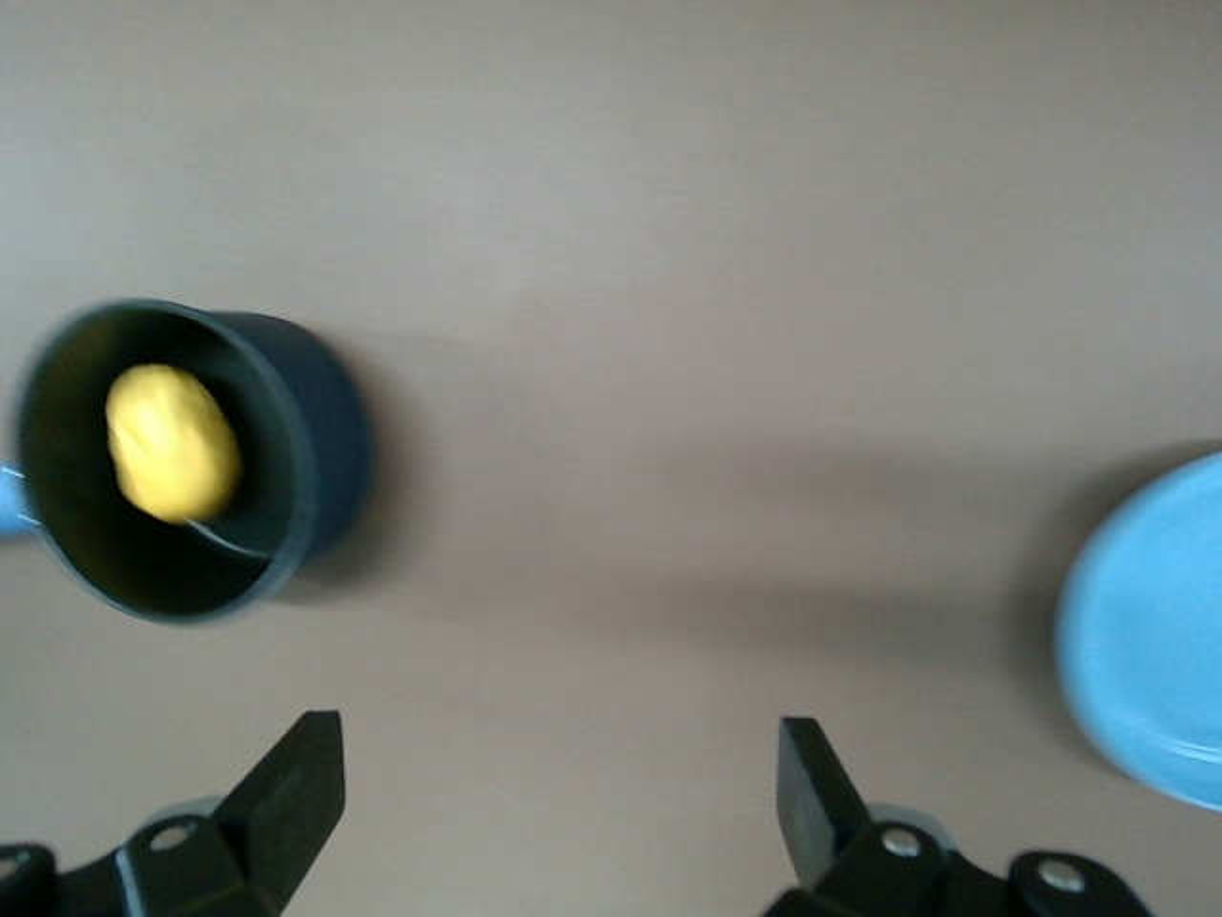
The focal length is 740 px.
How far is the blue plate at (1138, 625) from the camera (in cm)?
39.7
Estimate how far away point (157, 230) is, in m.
0.445
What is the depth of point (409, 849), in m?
0.493
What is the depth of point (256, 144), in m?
0.427
